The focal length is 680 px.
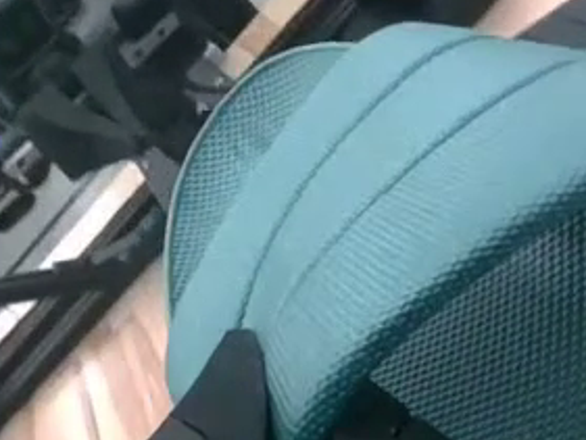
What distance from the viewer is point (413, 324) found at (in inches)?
2.84

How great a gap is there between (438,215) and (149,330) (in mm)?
502

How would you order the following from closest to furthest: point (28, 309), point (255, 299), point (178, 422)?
point (178, 422) → point (255, 299) → point (28, 309)

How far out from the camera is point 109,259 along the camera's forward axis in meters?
0.594

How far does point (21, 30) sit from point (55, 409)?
34.8 centimetres

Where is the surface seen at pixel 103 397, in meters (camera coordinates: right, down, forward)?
(-0.157, 0.147, 0.542)

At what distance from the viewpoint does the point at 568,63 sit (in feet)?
0.282

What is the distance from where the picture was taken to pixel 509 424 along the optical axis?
128mm

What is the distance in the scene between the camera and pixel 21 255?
10.331ft

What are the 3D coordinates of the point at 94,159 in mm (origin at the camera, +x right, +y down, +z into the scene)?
(-118, -36, 391)

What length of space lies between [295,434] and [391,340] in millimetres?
16

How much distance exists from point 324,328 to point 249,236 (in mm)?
31

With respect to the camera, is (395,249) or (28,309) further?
(28,309)

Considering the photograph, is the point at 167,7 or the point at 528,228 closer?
the point at 528,228

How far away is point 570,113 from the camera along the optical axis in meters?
0.079

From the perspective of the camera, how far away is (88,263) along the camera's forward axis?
0.591 m

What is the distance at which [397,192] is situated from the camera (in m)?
0.083

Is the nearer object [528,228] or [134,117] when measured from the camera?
[528,228]

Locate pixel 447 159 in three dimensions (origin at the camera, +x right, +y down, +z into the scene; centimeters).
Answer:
(1.7, -0.7, 8.1)

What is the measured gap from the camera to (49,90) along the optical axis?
0.376 m

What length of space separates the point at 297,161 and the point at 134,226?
1.802 ft

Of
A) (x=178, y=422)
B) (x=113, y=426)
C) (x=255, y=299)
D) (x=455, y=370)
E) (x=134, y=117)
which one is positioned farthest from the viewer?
(x=113, y=426)
